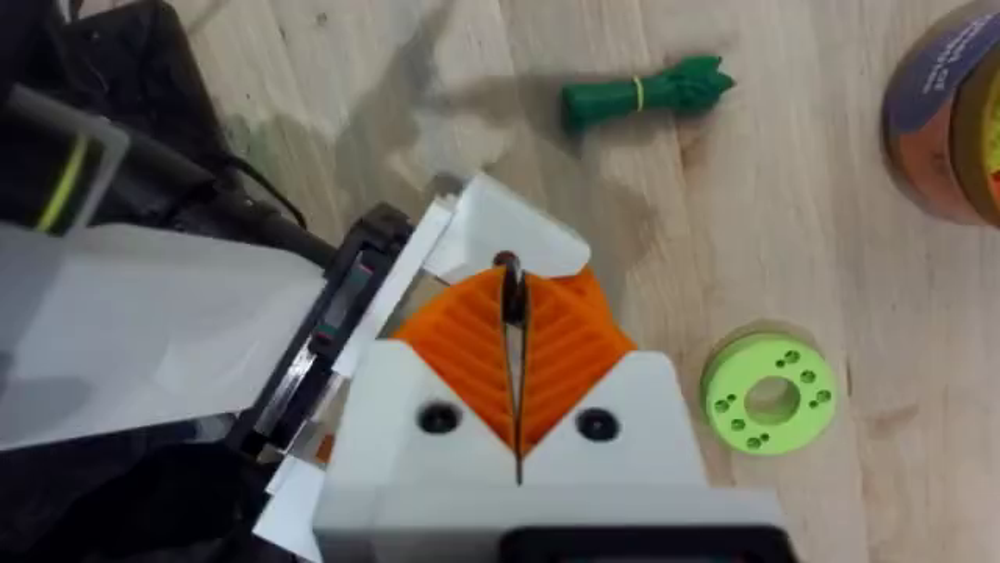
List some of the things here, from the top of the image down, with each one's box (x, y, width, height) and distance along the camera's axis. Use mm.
- jar: [883, 2, 117, 225]; 298 mm
- green rubber-banded bundle: [561, 56, 175, 78]; 333 mm
- lime green disc: [702, 333, 134, 122]; 412 mm

